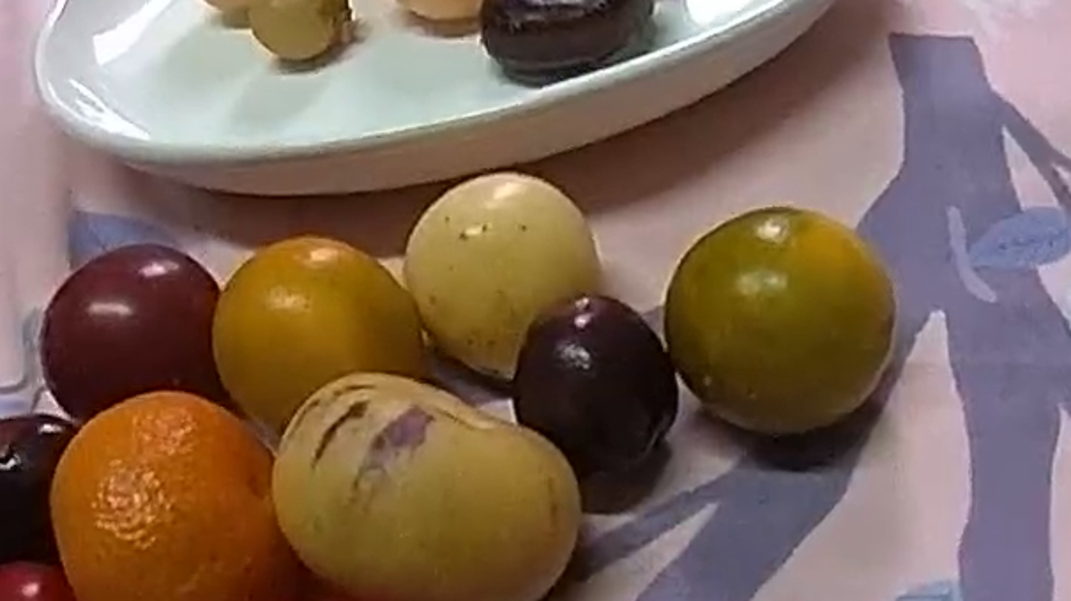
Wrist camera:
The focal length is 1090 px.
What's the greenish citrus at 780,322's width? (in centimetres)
3.8
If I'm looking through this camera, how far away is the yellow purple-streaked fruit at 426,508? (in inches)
5.6
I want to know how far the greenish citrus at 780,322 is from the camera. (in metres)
0.167
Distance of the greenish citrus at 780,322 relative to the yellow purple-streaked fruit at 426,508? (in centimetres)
6.4
